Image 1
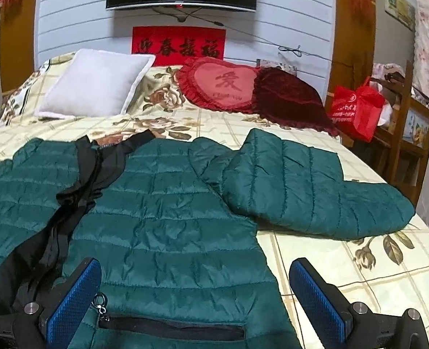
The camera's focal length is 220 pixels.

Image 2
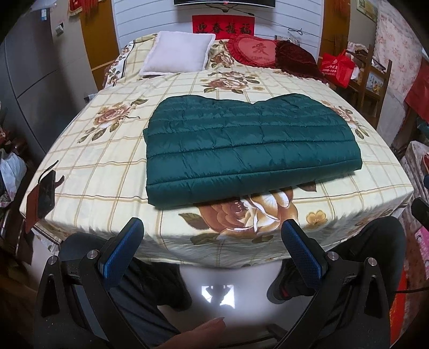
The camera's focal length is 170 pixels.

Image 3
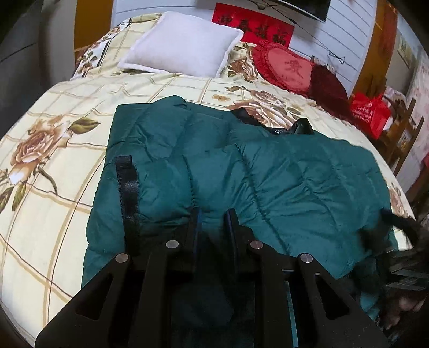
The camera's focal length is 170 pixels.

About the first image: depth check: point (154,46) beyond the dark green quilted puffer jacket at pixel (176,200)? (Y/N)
Y
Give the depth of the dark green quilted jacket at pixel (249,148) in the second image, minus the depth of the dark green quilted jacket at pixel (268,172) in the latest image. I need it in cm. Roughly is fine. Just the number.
12
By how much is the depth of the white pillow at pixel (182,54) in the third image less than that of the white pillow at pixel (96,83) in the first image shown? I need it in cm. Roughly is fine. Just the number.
26
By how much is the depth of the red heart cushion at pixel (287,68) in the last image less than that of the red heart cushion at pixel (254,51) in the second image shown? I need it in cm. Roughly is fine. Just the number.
24
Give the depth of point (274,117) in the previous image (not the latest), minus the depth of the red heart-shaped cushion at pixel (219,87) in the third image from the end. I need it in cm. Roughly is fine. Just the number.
-73
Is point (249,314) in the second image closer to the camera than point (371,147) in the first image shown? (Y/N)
Y
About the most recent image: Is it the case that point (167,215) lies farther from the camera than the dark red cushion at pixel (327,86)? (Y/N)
N
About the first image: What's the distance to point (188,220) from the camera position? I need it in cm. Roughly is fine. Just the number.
25
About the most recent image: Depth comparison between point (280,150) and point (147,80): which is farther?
point (147,80)
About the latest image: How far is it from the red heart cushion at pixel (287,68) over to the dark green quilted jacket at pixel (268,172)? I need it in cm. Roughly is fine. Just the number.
93
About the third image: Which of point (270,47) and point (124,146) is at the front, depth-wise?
point (124,146)
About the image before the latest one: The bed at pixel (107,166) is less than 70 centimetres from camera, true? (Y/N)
Y
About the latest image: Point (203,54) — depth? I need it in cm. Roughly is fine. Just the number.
50
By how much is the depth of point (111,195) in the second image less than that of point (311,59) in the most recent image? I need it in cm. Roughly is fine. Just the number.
45
